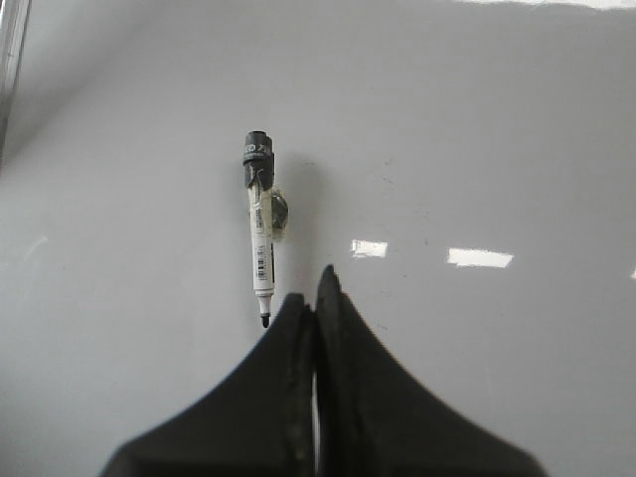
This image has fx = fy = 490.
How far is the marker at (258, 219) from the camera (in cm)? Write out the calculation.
Physical span ≈ 12.1 cm
Opposite edges: (258, 131), (258, 303)
Span in pixels = 303 - 131 = 172 px
Distance from the camera = focal length * physical span / span in pixels = 490 * 12.1 / 172 = 34.5 cm
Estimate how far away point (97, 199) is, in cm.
37.1
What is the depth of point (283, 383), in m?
0.076
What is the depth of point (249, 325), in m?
0.355
